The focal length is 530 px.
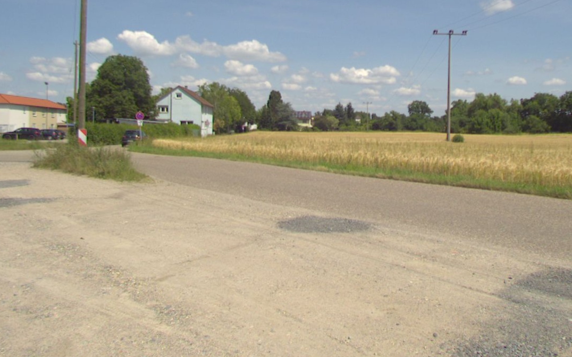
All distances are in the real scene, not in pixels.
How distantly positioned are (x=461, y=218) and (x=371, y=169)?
8.59 m

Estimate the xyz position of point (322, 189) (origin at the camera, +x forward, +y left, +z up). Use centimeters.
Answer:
(1177, -83, -24)

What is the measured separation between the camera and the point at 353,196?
1058 centimetres

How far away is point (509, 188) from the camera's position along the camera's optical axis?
446 inches

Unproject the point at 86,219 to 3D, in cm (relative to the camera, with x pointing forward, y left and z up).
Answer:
(880, 314, -62)

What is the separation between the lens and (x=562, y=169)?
39.6 ft

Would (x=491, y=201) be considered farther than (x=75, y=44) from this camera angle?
No

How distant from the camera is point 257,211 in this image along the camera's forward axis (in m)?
9.32

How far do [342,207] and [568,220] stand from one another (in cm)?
364

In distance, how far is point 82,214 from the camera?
937cm

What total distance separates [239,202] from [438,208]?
12.3 feet

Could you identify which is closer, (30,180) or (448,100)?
(30,180)

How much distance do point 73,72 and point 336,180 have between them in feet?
137

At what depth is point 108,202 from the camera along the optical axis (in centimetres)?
1070

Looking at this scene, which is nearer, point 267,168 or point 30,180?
point 30,180

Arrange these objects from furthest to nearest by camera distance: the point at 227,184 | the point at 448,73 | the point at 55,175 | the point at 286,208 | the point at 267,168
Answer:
the point at 448,73, the point at 267,168, the point at 55,175, the point at 227,184, the point at 286,208

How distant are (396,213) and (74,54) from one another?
4679 cm

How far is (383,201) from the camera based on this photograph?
9952 millimetres

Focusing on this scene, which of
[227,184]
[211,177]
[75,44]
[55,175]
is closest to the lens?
[227,184]

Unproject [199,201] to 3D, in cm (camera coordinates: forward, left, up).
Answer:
(1086, 172, -42)

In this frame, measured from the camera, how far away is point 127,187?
13.4 m

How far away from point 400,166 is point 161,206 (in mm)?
8305

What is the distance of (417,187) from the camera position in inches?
477
